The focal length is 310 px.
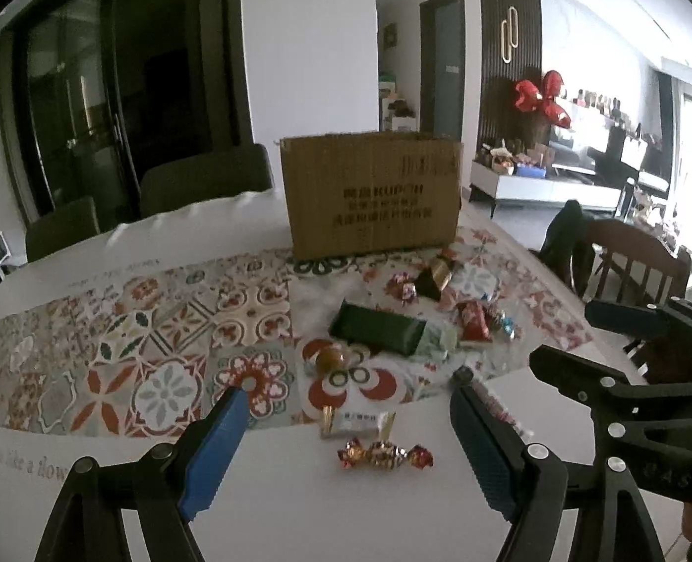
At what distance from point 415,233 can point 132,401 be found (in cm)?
39.7

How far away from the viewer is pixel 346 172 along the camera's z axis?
0.342m

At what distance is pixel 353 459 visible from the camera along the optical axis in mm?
186

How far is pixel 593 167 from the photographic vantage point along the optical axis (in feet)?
7.849

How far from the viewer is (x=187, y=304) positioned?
0.353 metres

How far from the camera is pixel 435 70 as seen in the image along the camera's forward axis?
2678 mm

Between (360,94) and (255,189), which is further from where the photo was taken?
(360,94)

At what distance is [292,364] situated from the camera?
27.2cm

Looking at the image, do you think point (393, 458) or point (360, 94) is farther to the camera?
point (360, 94)

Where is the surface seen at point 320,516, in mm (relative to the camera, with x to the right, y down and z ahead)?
(-18, 157, 160)

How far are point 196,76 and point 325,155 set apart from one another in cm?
142.2

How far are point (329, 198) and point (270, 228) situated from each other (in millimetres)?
186

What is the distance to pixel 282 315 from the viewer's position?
326 millimetres

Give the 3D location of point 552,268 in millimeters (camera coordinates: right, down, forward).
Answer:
(374, -32, 463)

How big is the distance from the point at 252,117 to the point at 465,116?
194.3cm

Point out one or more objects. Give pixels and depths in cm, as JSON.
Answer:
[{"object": "red packet", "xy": [475, 322], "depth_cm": 28.0}, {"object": "patterned tablecloth", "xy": [165, 329], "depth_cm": 31.5}, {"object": "round golden sweet", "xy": [329, 359], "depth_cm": 25.8}, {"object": "bare white table", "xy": [304, 542], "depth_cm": 14.4}, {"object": "twist-wrapped candy", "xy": [385, 456], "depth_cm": 18.3}, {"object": "small white sachet", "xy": [358, 423], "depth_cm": 21.0}]

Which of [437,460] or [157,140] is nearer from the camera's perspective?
[437,460]

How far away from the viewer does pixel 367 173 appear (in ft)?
1.139
